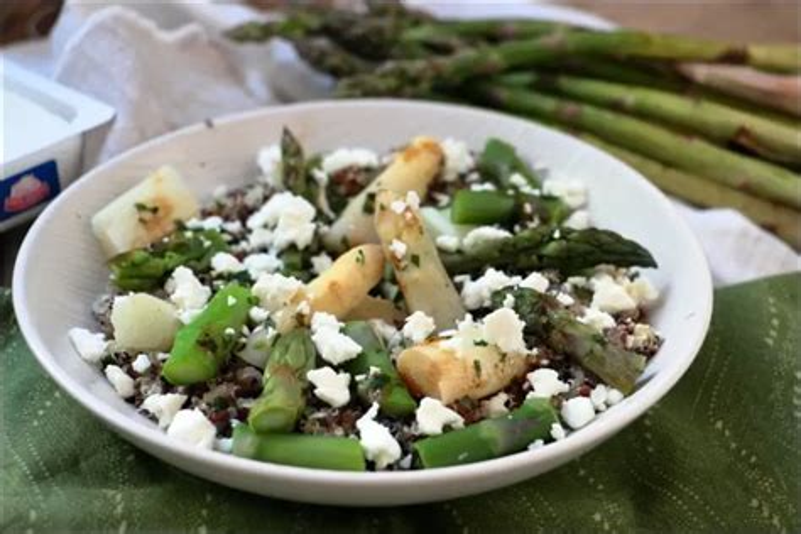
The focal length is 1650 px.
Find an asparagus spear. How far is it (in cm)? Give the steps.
Pixel: (551, 252)
Edge pixels: (441, 257), (644, 249)
Span in pixels = sqrt((644 - 441)^2 + (257 - 249)^2) = 203 px
Real span ≈ 6.3 cm
Distance from the camera = focal length * real span / span in pixels = 1650 * 6.3 / 203 = 51.2 cm
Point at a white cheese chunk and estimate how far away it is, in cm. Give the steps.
Pixel: (377, 440)
Edge pixels: (365, 414), (389, 463)
Span in pixels = sqrt((389 - 365)^2 + (463 - 414)^2) = 55 px
Real span ≈ 1.4 cm
Distance from the camera = focal length * real span / span in pixels = 1650 * 1.4 / 55 = 42.0 cm
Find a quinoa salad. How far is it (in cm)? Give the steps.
Pixel: (369, 306)
Edge pixels: (95, 306), (648, 306)
Span in pixels = 648 - 95 = 553 px
Real span ≈ 16.2 cm
Distance from the camera = focal length * real span / span in pixels = 1650 * 16.2 / 553 = 48.3 cm
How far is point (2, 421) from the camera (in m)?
0.481
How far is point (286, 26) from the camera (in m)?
0.647
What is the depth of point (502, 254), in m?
0.512
